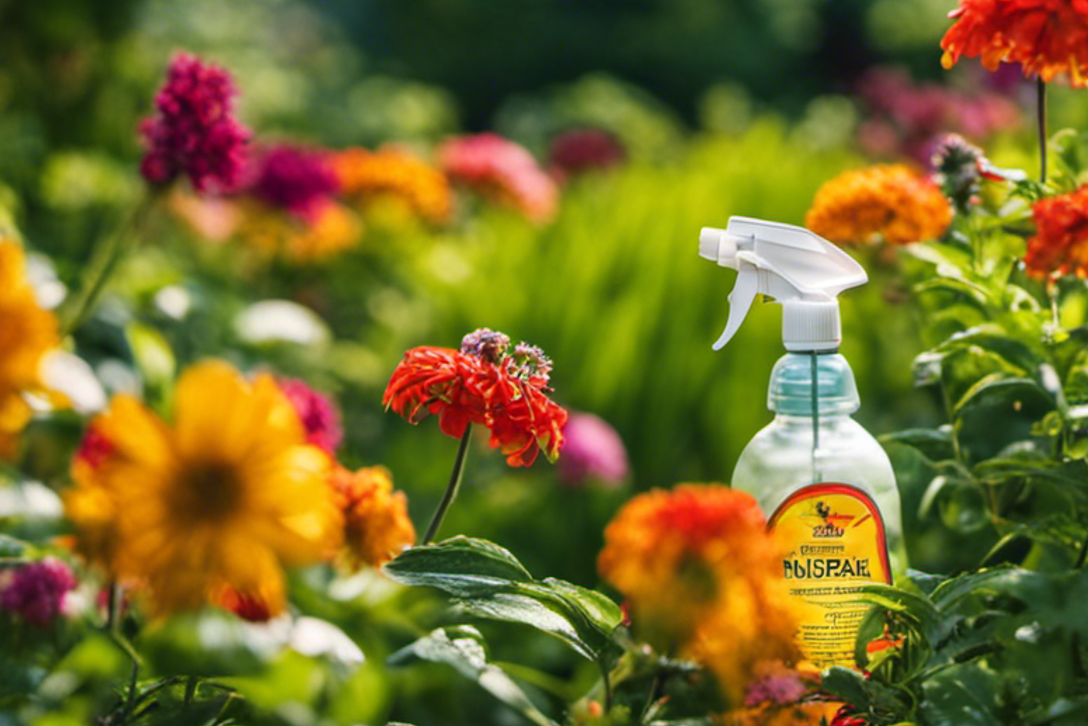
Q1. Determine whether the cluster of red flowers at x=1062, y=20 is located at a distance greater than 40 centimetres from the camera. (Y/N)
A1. Y

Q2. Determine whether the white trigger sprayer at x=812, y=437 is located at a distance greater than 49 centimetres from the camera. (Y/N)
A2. Y

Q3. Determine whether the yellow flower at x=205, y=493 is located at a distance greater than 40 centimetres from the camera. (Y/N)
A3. Y

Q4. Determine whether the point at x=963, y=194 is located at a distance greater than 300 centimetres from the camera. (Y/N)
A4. N

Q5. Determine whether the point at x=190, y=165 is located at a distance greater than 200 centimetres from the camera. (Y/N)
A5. N

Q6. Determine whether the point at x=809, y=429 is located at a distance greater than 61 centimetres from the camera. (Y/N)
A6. Y

